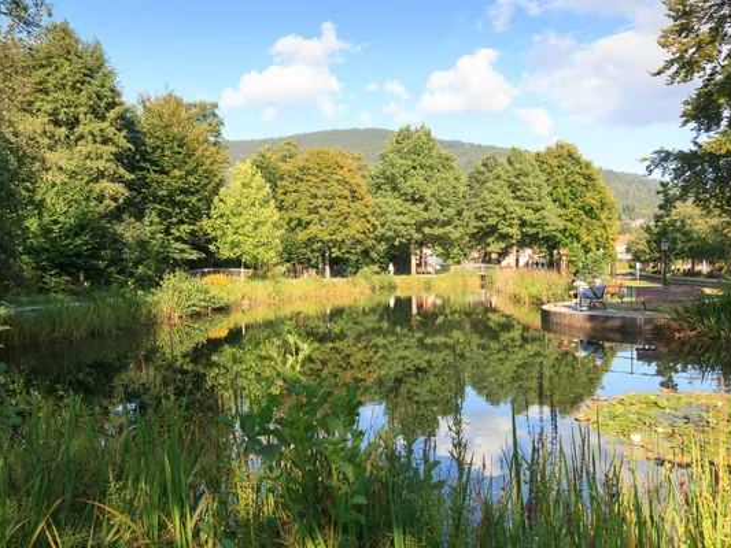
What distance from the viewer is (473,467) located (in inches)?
218

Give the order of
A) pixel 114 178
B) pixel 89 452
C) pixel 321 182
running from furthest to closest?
pixel 321 182
pixel 114 178
pixel 89 452

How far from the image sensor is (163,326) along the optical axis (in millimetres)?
18681

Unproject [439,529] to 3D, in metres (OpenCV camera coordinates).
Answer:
(0.31, 1.07, 2.31)

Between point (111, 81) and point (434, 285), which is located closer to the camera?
point (111, 81)

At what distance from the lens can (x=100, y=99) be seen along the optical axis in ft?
99.6

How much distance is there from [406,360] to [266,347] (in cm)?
351

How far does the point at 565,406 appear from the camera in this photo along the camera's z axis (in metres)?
8.10

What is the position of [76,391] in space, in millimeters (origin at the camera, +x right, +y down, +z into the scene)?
(-4779, 1936, 9132)

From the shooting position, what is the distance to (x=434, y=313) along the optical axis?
23637 millimetres

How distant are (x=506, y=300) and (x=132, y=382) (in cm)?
2252

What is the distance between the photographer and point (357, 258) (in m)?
45.9

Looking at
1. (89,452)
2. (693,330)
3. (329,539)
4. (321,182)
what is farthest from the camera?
(321,182)

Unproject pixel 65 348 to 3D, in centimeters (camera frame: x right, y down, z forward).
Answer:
(-745, 185, 1371)

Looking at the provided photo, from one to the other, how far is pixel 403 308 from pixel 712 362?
51.3ft

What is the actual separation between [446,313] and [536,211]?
27143 mm

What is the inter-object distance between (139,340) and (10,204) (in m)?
5.38

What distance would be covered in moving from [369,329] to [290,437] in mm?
15406

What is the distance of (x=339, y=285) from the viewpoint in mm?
34877

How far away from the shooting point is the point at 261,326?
18.2 meters

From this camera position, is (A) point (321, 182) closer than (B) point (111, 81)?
No

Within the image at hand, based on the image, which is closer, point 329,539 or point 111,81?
point 329,539

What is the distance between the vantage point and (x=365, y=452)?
99.5 inches
